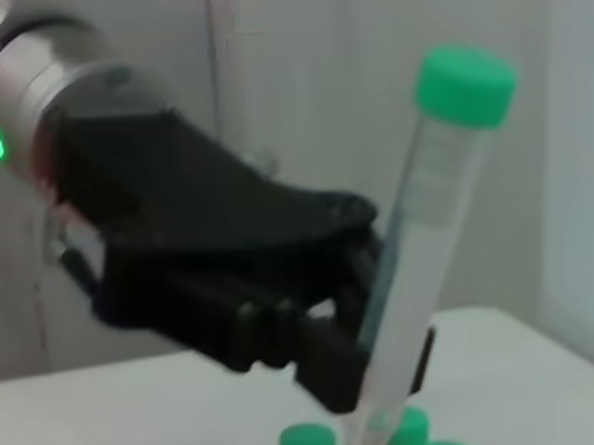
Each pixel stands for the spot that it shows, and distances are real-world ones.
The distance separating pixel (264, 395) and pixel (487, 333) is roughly 14.8 centimeters.
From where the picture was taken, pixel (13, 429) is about 51.4 centimeters away.
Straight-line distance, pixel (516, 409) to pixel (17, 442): 22.9 centimeters.
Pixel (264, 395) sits 53.8 centimeters from the camera.
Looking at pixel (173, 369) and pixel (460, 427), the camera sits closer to pixel (460, 427).
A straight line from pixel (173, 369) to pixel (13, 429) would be 9.0 centimeters long.
